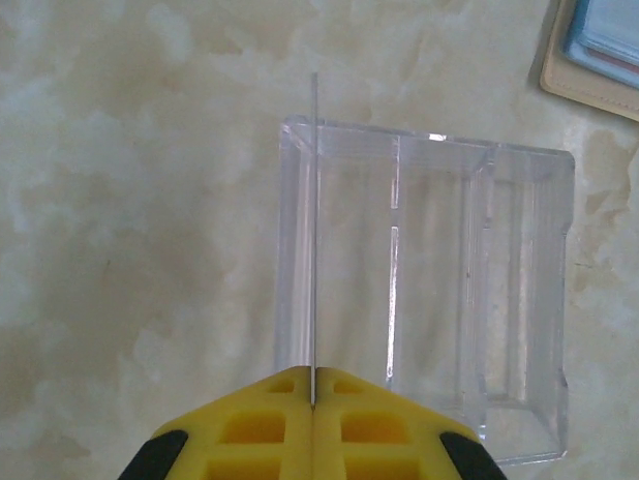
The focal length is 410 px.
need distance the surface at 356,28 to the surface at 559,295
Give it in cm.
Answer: 15.0 cm.
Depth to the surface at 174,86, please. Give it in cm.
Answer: 16.8 cm.
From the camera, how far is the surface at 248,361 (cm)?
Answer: 16.9 cm.
